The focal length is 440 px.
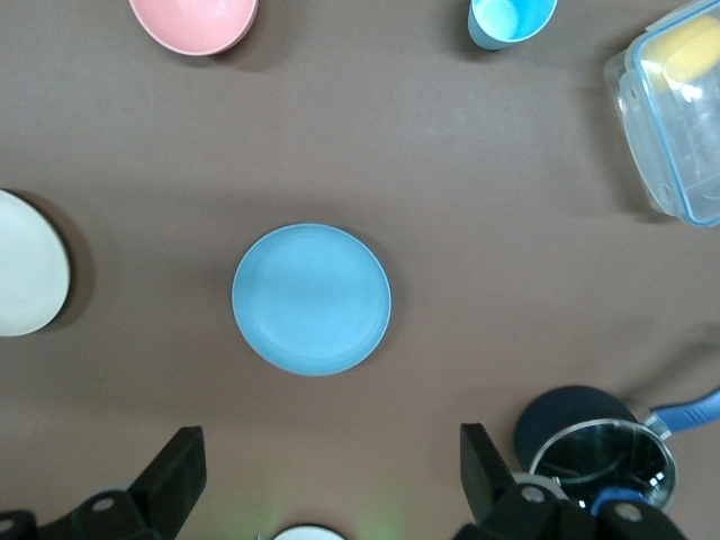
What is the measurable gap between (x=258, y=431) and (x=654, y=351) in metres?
0.541

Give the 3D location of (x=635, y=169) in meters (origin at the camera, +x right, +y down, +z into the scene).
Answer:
(0.314, -0.118, 0.498)

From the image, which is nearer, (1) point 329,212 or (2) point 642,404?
(1) point 329,212

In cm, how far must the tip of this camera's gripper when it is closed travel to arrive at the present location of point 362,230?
39.0

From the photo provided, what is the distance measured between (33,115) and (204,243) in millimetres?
254

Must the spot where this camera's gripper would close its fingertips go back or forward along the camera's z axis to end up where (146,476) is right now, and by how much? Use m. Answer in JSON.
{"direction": "back", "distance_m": 0.048}

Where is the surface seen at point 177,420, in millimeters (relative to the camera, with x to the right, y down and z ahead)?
(-267, 213, 622)

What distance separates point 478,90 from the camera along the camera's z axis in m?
0.488

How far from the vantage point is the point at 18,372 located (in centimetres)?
61.8

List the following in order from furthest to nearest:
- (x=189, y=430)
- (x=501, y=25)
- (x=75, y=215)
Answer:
(x=75, y=215)
(x=501, y=25)
(x=189, y=430)

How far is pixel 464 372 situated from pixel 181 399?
0.395 metres

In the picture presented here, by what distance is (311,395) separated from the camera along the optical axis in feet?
1.968

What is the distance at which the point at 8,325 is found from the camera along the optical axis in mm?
566

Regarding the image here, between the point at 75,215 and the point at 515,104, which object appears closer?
the point at 515,104

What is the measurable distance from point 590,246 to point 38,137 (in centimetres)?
68.8

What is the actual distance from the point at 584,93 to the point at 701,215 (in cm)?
17.7

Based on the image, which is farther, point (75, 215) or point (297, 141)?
point (75, 215)

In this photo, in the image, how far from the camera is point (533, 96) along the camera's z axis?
486 millimetres

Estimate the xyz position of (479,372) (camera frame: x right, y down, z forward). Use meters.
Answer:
(0.155, 0.134, 0.575)

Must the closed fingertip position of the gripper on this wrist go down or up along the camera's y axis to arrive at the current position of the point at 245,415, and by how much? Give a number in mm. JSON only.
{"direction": "down", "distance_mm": 144}

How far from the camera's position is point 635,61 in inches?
16.02

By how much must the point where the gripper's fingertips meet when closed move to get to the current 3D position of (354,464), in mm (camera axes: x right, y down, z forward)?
(0, 217, 460)

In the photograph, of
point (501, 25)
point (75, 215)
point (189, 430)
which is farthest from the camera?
point (75, 215)

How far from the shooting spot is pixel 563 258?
0.529 meters

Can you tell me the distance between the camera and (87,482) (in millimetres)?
663

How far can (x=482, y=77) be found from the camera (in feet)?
1.589

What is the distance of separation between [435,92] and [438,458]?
0.483m
